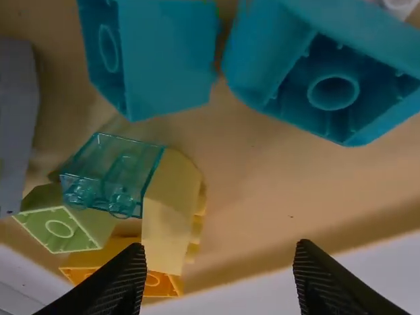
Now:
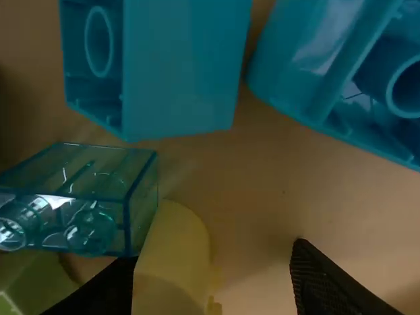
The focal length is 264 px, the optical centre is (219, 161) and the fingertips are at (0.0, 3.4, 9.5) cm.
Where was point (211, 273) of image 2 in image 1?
[199, 201]
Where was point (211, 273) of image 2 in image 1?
[199, 201]
